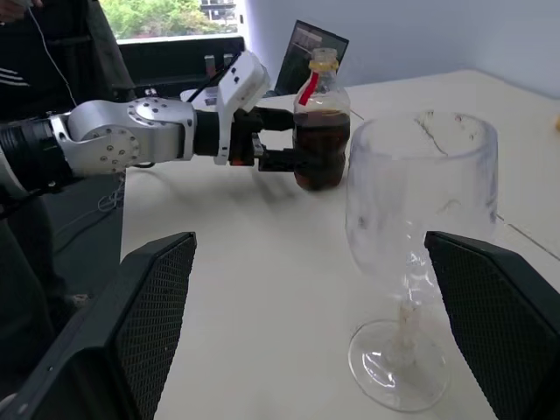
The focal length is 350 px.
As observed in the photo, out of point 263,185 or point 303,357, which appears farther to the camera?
point 263,185

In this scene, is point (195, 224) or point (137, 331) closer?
point (137, 331)

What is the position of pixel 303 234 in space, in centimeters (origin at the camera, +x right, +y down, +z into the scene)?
(2.8, 2.4, 34.7)

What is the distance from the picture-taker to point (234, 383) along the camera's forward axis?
23.2 centimetres

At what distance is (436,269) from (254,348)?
18.4 centimetres

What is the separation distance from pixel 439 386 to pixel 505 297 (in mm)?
193

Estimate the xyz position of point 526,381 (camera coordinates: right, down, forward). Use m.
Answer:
(0.047, 0.032, 0.063)

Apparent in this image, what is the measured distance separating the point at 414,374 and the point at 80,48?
1.42m

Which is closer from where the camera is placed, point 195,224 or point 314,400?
point 314,400

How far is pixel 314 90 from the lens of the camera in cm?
36.2

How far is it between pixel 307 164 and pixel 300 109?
2.35 inches

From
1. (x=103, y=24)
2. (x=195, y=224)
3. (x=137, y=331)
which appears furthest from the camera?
(x=103, y=24)

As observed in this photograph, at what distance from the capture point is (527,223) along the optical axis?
1.128ft

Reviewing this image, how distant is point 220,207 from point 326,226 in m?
0.12

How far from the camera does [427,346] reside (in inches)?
9.65

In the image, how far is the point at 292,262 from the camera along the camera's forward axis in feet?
1.04

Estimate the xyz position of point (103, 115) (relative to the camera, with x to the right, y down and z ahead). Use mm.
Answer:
(-152, -84, 302)

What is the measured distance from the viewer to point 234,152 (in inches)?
14.14

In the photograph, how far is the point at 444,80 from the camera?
0.69m

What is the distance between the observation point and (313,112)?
359 millimetres

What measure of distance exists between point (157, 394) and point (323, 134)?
32.3 cm

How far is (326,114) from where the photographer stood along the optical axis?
35.8 cm

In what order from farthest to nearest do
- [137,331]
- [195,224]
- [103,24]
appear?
1. [103,24]
2. [195,224]
3. [137,331]
